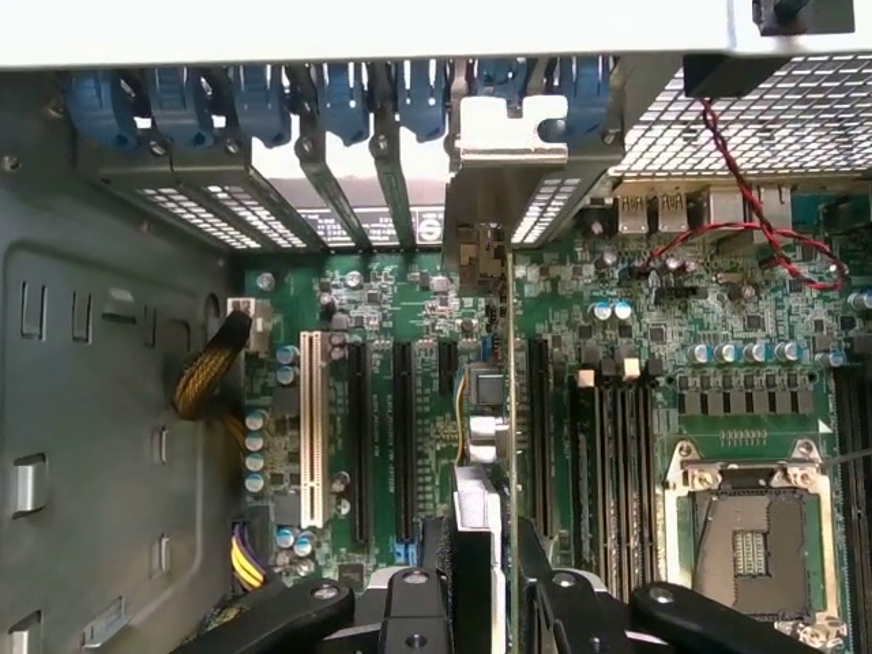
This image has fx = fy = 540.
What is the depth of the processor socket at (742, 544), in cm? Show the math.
Real span ≈ 7.8 cm
Endpoints: (665, 545), (834, 543)
Apparent span = √((834 - 665)² + (545 - 543)²) = 169 px
Distance from the camera = focal length · real span / apparent span = 540 · 7.8 / 169 = 24.9 cm
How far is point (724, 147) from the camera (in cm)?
14.0
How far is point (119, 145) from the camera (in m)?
0.14
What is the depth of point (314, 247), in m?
0.24
